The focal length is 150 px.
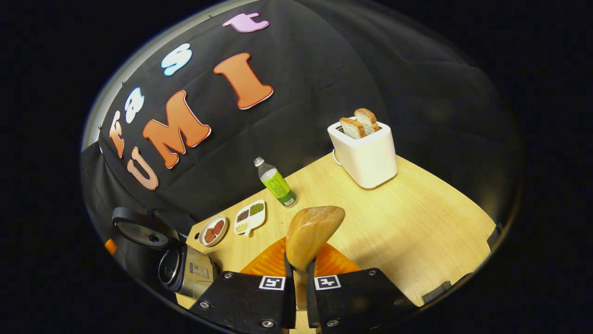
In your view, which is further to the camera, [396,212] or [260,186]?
[260,186]

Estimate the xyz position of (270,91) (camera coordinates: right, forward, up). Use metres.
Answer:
(-0.108, 0.509, 0.358)

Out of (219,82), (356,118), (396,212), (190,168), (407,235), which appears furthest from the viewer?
(190,168)

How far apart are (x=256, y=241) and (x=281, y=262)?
37.3cm

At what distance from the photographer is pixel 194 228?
2.307 feet

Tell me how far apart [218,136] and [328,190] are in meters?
0.506

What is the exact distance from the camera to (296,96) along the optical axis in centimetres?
53.5

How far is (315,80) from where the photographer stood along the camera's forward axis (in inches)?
19.92

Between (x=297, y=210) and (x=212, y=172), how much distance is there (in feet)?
1.524

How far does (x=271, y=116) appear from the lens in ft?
1.841

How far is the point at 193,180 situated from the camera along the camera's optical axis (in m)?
0.621

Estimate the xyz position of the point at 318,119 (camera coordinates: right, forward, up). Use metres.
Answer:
(0.091, 0.597, 0.248)

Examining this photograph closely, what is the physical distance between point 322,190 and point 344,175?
0.094m

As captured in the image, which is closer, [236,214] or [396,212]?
[396,212]

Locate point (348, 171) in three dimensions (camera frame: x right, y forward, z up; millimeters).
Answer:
(157, 434, -3)

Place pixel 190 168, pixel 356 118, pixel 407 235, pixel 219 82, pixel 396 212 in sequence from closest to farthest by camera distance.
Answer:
1. pixel 407 235
2. pixel 396 212
3. pixel 356 118
4. pixel 219 82
5. pixel 190 168

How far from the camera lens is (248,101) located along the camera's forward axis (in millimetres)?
513

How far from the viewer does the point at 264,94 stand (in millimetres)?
511

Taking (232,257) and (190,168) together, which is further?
(190,168)

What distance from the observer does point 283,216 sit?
0.452 metres

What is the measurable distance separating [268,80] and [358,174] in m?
0.514

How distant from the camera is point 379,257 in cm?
19.7

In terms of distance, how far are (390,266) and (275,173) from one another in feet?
1.258
